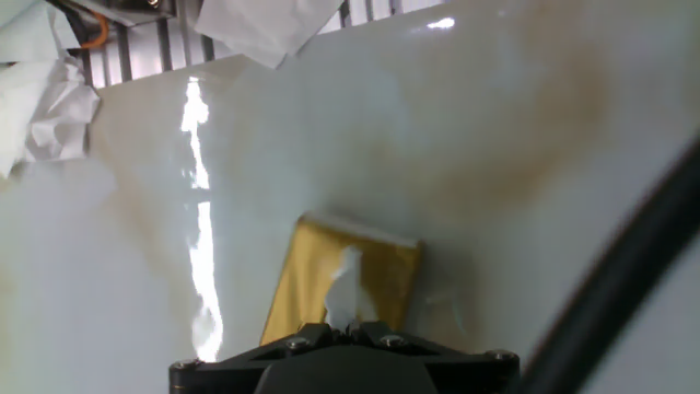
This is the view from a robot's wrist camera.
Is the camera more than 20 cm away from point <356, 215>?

yep

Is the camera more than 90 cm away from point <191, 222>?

nope

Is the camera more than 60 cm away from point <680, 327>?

nope

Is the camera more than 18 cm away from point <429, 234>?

yep

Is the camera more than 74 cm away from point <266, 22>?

nope

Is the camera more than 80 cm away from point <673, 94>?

nope

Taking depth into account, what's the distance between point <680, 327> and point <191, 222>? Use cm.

The vector from point <680, 327> to point <191, 222> has a length of 37.8 cm.

